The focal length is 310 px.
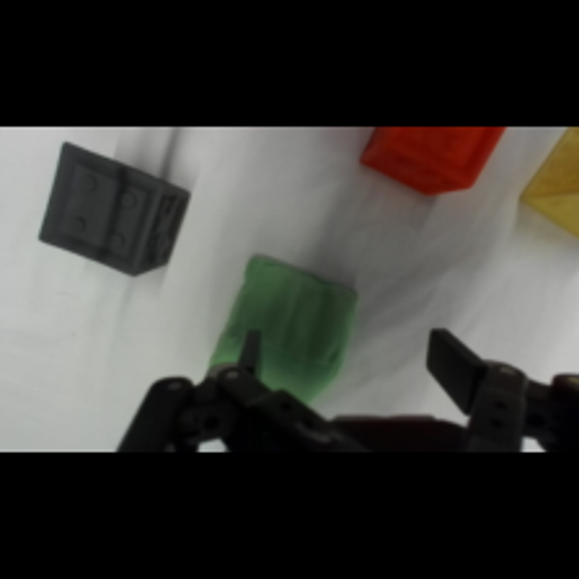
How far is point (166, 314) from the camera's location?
0.233 m

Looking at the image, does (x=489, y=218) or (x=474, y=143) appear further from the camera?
(x=489, y=218)

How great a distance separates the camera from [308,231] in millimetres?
222

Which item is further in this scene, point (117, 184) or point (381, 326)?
point (381, 326)

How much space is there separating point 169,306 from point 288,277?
94mm

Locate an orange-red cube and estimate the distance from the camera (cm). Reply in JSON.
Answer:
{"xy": [427, 153], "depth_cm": 16.6}

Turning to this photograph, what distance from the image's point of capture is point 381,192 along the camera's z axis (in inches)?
8.58

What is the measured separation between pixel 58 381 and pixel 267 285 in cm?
18.6

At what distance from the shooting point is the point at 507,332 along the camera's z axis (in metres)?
0.241

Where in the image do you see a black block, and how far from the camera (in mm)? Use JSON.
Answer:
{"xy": [109, 210], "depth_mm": 172}

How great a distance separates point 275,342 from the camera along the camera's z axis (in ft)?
0.636

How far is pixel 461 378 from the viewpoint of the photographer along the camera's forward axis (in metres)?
0.123

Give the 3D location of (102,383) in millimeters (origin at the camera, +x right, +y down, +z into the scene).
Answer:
(-147, 71, 244)

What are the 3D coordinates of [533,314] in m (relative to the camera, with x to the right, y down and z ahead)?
(0.185, 0.016, 0.238)

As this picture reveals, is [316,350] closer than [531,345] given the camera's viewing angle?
Yes

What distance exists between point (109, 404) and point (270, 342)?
0.500ft

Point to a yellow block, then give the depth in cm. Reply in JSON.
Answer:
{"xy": [559, 195], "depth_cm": 19.0}

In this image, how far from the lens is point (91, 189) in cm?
16.9

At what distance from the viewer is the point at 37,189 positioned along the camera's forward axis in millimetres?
214

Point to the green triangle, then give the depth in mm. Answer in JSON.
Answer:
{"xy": [290, 324], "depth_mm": 197}
